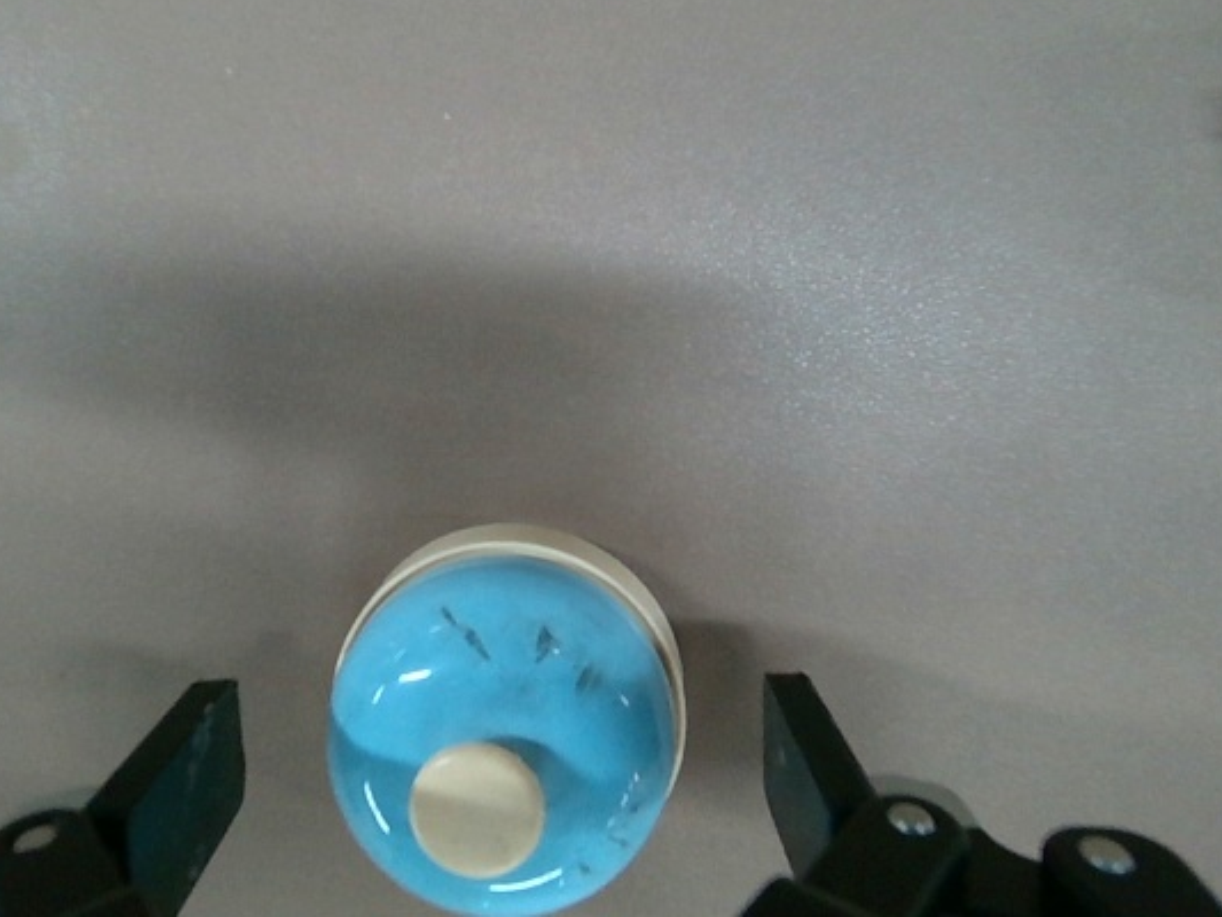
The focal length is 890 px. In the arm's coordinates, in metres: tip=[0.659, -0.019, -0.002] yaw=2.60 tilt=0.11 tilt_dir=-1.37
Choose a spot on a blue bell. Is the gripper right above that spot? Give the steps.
Blue bell: pixel (505, 743)
Where the gripper would land: (501, 693)
Offset right in the image ≈ 0.005 m
Offset up in the image ≈ 0.004 m
Image right, in the arm's axes = (cos(yaw), sin(yaw)) = (cos(2.60), sin(2.60)) = (-0.857, 0.516)
Image up, in the arm's axes = (-sin(yaw), cos(yaw)) = (-0.516, -0.857)
Move = offset right × image right + offset up × image up = 0.005 × (-0.857, 0.516) + 0.004 × (-0.516, -0.857) = (-0.006, -0.001) m
Goal = tip + move = (0.659, -0.019) + (-0.006, -0.001) = (0.653, -0.020) m
Length of the move = √((-0.006)² + (-0.001)²) = 0.006 m
Lined up (within 0.02 m)? 0.006 < 0.02, so yes
